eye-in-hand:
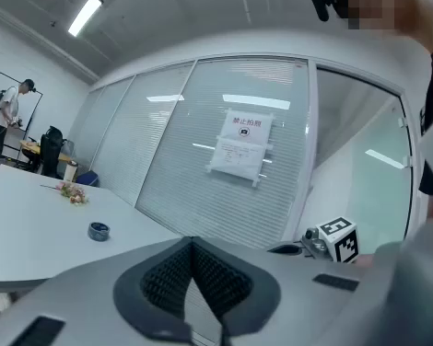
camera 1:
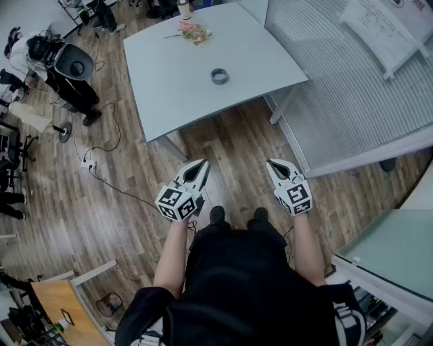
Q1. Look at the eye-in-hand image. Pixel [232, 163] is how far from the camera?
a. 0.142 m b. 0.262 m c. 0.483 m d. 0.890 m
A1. d

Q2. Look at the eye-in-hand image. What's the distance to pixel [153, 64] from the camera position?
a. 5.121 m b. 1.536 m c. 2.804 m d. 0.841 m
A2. b

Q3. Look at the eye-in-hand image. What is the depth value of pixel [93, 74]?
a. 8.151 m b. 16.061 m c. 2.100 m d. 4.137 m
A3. c

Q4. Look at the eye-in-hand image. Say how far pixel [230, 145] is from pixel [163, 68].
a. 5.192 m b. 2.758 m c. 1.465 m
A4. c

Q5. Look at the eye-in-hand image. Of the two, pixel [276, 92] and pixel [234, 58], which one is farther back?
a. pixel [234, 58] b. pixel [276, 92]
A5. a

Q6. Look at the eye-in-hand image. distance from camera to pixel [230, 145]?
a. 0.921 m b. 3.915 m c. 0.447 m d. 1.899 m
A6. a

